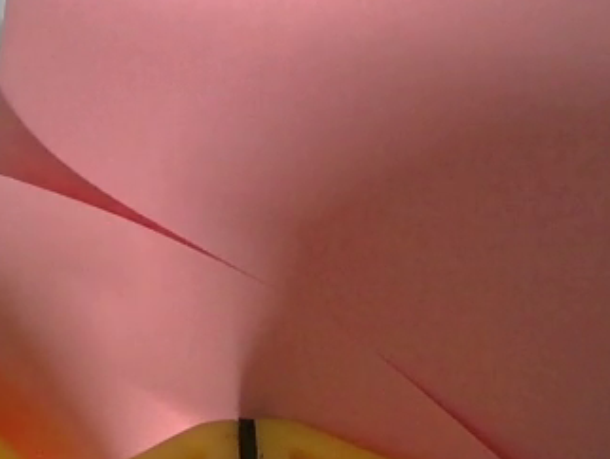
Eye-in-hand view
the surface at 141,251 depth (from camera) (centimetres)	9.1
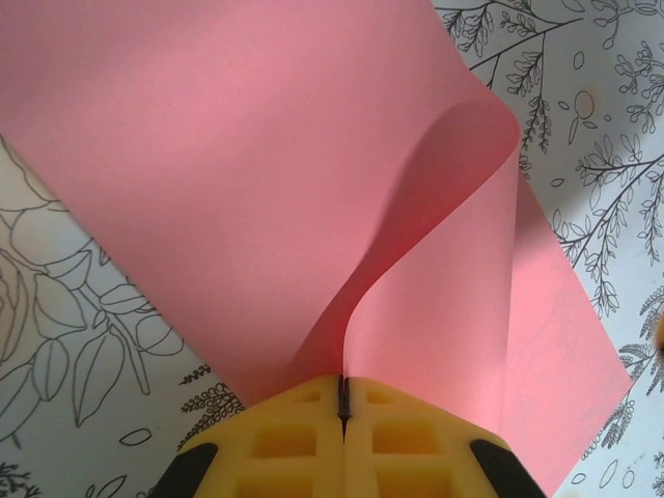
the surface at 435,367 depth (from camera) (centimetres)	10.3
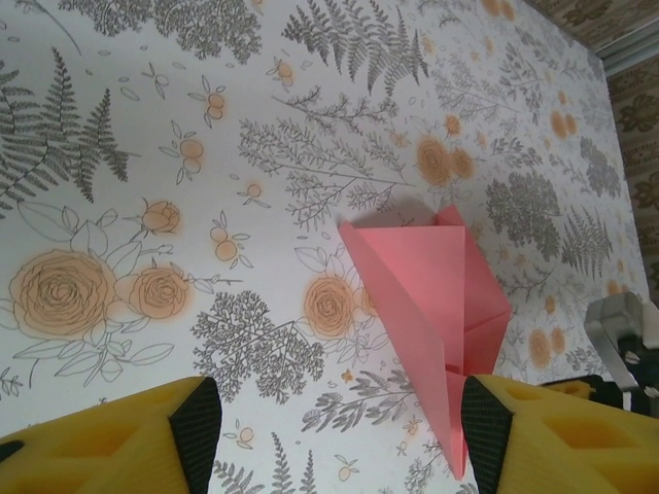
the surface at 535,64 depth (from camera) (centimetres)	52.2
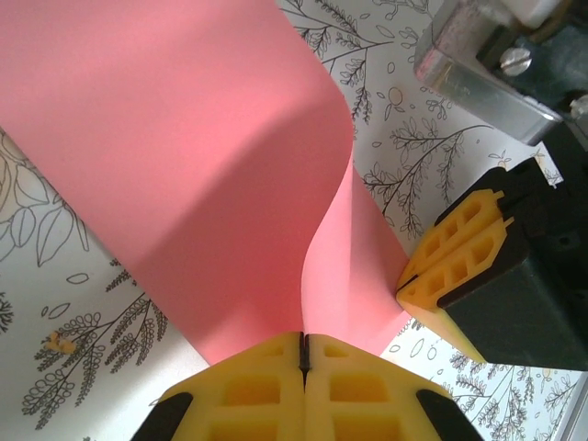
the surface at 337,391 depth (from camera) (centimetres)	7.2
